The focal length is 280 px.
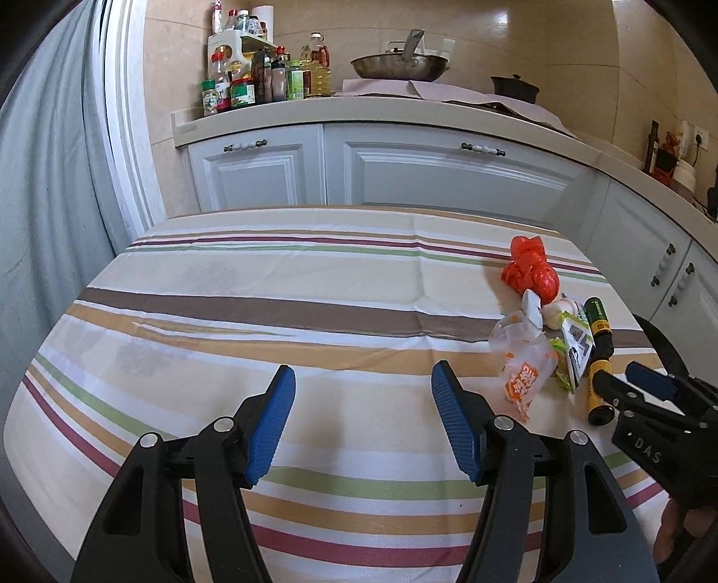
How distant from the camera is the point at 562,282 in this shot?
27.4 centimetres

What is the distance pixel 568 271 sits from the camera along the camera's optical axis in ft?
0.962

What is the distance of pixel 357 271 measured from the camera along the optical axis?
10.86 inches

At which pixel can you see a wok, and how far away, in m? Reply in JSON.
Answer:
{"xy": [400, 65], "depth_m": 0.568}

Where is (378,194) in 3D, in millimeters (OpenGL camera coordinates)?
(41, 276, -673)

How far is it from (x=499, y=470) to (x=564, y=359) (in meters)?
0.168

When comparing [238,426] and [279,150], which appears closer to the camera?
[238,426]

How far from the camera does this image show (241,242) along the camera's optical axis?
1.066 ft

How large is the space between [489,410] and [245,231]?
36.5 cm

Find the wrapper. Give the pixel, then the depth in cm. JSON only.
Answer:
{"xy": [523, 372], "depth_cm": 13.8}

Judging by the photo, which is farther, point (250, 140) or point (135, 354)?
point (250, 140)

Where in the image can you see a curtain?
(41, 202)

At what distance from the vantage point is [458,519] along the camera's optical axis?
0.107m

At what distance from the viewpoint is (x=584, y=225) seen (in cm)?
64.2

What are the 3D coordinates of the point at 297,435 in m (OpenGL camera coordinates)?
(-0.039, -0.080, -0.148)

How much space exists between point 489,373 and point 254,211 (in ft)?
1.329

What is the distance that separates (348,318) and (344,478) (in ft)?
0.418

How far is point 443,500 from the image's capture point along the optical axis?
117mm

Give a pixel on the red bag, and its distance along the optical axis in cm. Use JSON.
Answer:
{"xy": [532, 274], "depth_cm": 22.6}

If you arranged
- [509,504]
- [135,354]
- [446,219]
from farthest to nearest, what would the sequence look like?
1. [446,219]
2. [135,354]
3. [509,504]

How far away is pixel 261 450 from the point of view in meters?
0.074
